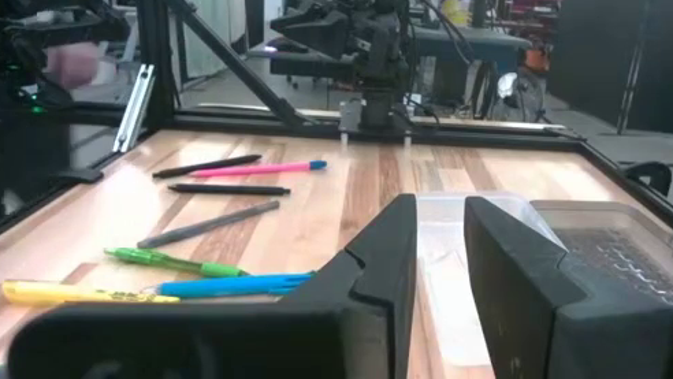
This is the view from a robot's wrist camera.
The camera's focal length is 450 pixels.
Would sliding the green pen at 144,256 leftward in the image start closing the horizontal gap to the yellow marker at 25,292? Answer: yes
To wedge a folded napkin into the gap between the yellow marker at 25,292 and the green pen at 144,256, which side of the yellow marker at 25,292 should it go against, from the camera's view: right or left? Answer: right
